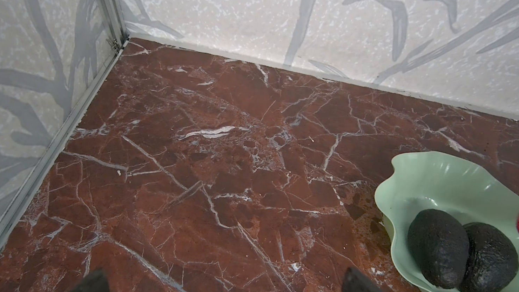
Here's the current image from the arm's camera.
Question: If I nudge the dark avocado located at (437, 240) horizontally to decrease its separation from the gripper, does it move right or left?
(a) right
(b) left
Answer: b

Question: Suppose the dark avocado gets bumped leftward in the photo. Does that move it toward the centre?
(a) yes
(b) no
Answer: a

